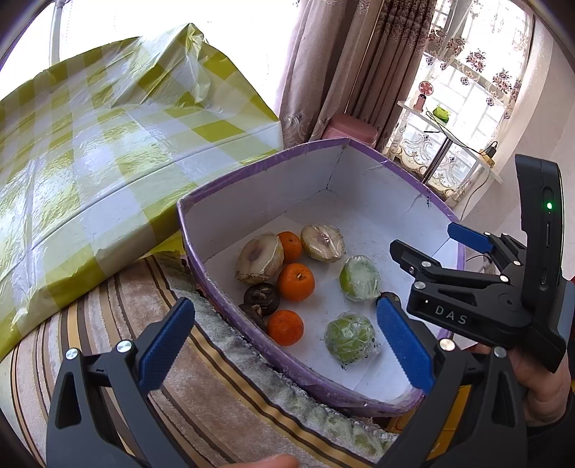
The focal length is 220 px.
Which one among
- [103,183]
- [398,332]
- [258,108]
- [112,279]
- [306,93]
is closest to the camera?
[398,332]

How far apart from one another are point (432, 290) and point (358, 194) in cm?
30.2

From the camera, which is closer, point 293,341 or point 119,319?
point 119,319

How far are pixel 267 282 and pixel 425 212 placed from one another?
10.80 inches

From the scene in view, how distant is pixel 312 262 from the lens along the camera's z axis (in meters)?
0.302

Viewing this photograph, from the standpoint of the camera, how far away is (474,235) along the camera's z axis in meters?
0.160

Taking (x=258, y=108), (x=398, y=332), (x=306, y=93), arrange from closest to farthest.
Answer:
(x=398, y=332) → (x=258, y=108) → (x=306, y=93)

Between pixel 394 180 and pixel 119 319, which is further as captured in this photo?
pixel 394 180

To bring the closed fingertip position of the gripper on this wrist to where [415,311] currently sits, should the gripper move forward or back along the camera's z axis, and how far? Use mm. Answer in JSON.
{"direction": "back", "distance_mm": 23}

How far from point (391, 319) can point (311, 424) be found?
3.18 inches

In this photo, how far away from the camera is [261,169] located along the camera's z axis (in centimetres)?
23.6

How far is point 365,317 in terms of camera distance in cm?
23.6

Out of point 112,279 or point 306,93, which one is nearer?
point 112,279

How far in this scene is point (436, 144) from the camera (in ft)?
4.381

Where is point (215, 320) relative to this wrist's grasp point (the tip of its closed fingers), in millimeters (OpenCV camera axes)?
(-55, 30, 28)

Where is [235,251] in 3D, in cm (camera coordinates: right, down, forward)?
(-6.7, 1.9, 28.6)

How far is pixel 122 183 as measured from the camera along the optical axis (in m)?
0.176

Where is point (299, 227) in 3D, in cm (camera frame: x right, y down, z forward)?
(2.1, -1.5, 34.1)

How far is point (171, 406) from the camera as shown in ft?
0.258

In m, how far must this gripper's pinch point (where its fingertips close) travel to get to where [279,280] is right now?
0.117

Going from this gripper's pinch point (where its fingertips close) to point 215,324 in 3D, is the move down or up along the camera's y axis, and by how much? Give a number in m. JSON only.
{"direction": "down", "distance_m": 0.031}

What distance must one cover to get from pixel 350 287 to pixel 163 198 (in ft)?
0.737

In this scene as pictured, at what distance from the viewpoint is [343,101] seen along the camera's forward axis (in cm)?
110.8

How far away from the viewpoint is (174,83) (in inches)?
11.35

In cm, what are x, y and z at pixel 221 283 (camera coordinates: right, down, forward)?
(-7.7, 5.6, 25.3)

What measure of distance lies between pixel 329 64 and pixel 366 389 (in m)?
1.155

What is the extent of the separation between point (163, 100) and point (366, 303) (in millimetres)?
472
